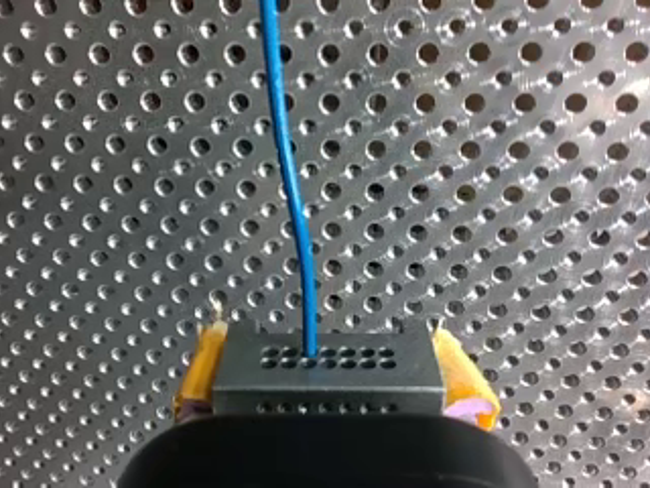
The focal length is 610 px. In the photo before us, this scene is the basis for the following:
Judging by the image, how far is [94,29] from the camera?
263 mm

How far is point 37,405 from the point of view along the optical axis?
1.201 ft

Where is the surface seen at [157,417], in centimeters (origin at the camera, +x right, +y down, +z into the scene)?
(-9.8, 10.2, 35.6)

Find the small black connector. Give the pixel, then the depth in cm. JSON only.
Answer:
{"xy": [328, 358], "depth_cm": 11.1}

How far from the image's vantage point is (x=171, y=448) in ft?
0.262

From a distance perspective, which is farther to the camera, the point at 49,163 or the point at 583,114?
the point at 49,163

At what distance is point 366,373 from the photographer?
10.7 cm

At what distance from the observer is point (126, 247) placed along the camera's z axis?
0.307 metres

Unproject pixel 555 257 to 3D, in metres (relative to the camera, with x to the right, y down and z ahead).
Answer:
(0.106, 0.006, 0.283)

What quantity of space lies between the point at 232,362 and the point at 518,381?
0.792ft

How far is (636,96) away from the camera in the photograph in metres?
0.249

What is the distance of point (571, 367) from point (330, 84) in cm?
18.4

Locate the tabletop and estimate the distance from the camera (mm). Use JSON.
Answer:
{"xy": [545, 204], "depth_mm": 273}

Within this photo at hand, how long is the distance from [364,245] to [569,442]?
6.25 inches

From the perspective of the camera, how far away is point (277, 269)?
30.3 centimetres

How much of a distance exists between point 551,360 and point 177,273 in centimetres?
19.6

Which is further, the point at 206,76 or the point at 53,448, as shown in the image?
the point at 53,448

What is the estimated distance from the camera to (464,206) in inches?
10.94

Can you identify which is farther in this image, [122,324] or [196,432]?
[122,324]
